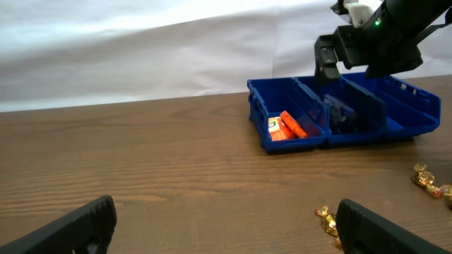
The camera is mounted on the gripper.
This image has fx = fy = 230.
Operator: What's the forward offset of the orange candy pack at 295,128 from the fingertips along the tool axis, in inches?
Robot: 11.7
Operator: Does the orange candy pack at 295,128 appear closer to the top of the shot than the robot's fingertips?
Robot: yes
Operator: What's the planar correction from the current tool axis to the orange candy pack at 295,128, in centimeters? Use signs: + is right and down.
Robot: 11.2, 10.7
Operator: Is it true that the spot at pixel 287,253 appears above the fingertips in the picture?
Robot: no
